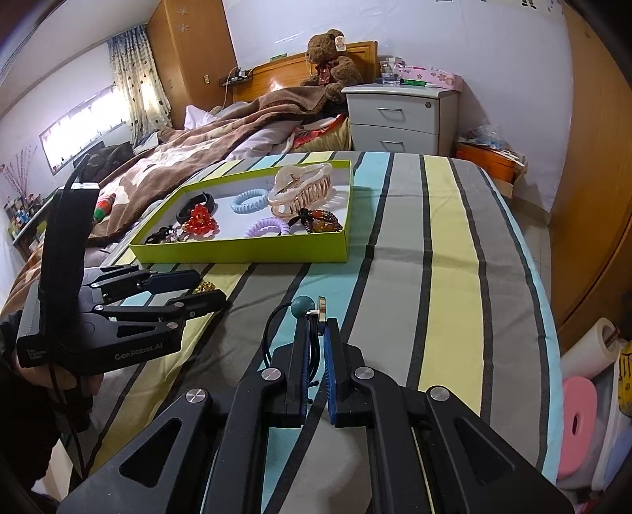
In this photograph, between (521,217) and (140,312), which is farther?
(521,217)

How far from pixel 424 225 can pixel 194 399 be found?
0.239 m

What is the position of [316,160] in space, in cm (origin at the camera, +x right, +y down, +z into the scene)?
(0.4, -18.2, 39.5)

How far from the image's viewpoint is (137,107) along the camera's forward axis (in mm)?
1630

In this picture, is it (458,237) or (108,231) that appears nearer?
(458,237)

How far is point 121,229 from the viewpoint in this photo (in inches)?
19.69

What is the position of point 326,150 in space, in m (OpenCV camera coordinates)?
(0.051, -0.472, 0.921)

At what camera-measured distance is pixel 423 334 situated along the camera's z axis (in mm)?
149

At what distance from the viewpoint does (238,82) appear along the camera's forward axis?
156.1cm

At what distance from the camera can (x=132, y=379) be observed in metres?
0.151

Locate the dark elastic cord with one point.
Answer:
(312, 356)

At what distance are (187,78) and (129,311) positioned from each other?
7.517 feet

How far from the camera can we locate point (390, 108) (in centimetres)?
74.8

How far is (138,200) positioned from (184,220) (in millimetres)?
478

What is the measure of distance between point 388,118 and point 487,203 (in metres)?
0.735

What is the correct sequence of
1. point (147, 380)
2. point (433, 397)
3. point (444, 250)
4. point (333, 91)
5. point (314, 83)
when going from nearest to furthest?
point (433, 397), point (147, 380), point (444, 250), point (333, 91), point (314, 83)

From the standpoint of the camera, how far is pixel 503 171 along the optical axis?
762 mm

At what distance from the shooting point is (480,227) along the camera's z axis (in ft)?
0.695
